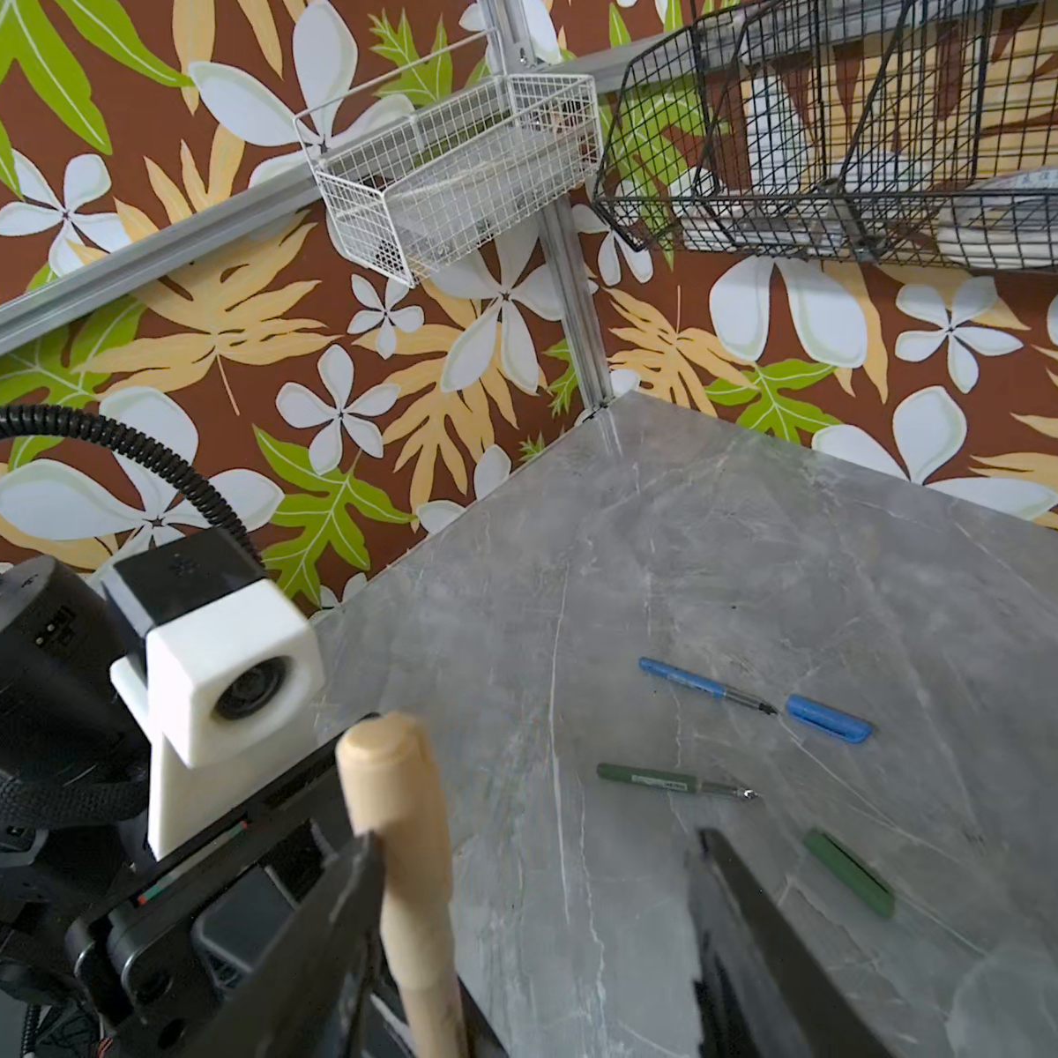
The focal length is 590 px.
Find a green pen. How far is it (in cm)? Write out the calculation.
Location: (666, 780)
Opposite edges: (597, 771), (757, 794)
Apparent size = sqrt((757 - 597)**2 + (794 - 771)**2) = 162 px
Physical size ~ 12.1 cm
Distance = focal length * physical size / apparent size = 590 * 12.1 / 162 = 44.1 cm
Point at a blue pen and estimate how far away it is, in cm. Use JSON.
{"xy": [831, 721], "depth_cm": 44.9}
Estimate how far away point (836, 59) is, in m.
0.445
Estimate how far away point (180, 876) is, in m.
0.162
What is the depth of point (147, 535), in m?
0.653
